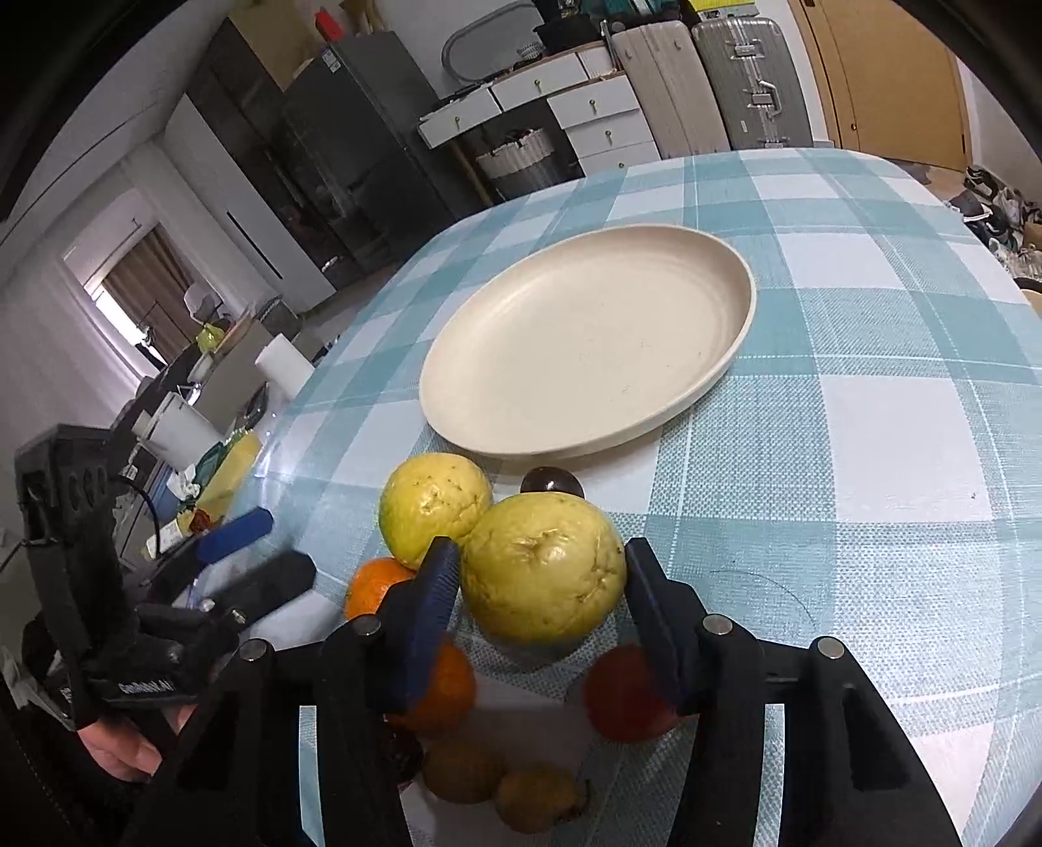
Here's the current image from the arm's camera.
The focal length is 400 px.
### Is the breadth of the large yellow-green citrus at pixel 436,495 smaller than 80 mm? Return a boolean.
true

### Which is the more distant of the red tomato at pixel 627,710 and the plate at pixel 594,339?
the plate

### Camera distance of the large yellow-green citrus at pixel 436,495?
142 mm

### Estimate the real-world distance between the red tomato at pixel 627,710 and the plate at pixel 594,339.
185 mm

